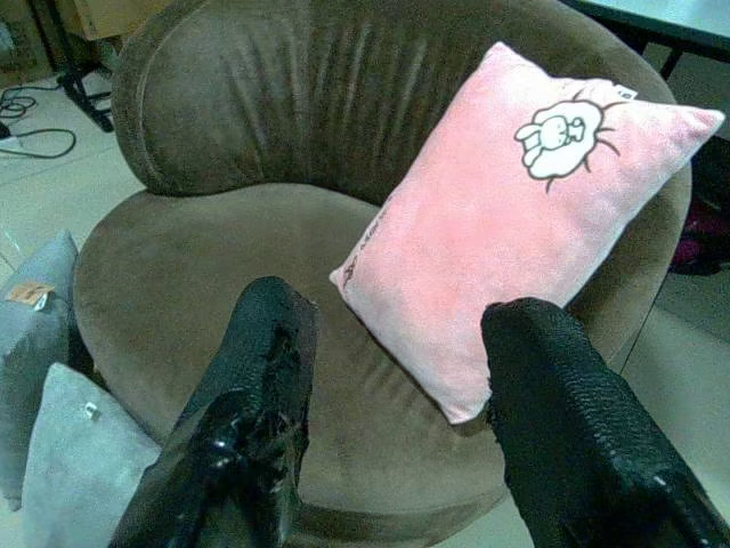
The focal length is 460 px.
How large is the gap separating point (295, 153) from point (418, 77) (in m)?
0.268

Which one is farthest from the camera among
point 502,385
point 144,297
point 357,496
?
point 144,297

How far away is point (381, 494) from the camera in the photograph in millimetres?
516

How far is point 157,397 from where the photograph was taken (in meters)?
0.563

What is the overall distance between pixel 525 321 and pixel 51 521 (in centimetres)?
59.6

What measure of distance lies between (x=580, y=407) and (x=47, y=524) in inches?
24.13

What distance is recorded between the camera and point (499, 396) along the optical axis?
0.092 m

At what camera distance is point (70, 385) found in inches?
22.89

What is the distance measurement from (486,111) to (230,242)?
42.7 cm

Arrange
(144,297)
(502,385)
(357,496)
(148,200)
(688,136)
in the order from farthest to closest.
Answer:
(148,200)
(144,297)
(357,496)
(688,136)
(502,385)

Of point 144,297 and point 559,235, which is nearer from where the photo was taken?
point 559,235

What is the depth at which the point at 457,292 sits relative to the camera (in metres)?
0.498

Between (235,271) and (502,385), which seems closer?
(502,385)

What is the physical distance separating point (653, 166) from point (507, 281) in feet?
0.548

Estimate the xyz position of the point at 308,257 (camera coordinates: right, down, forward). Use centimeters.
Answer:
(-8.9, -2.4, 72.9)

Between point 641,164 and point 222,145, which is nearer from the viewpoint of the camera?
point 641,164

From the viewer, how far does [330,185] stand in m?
0.912

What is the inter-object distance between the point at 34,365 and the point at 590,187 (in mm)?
732

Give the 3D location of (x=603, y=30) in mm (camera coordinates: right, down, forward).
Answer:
(348, -355, 677)

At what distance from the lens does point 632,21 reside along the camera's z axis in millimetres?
709

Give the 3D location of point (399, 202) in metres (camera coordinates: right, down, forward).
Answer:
(0.042, -0.087, 0.578)

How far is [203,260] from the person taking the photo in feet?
2.276

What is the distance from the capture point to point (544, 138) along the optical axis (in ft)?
1.515
